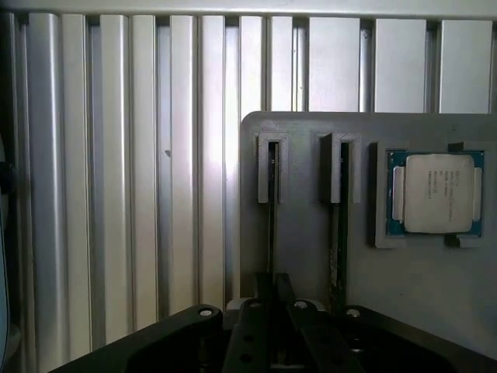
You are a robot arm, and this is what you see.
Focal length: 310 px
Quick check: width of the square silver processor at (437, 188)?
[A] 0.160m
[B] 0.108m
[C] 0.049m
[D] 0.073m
C
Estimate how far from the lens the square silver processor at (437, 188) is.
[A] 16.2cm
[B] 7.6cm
A
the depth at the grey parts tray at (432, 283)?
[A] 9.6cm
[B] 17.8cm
B
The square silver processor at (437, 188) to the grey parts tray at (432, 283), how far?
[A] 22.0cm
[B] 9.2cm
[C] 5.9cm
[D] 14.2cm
C
